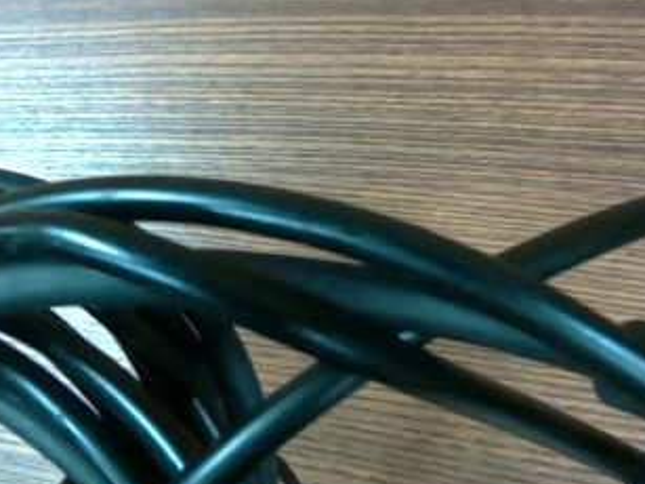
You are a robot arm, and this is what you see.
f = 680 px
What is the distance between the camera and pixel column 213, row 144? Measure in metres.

Approximately 0.22 metres

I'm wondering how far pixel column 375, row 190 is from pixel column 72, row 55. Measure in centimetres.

Approximately 12 centimetres

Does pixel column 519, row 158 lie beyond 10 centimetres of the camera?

Yes

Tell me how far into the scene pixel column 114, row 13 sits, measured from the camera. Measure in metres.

Approximately 0.24 metres

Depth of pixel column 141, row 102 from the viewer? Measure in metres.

Approximately 0.23 metres

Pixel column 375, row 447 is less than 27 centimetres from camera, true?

Yes

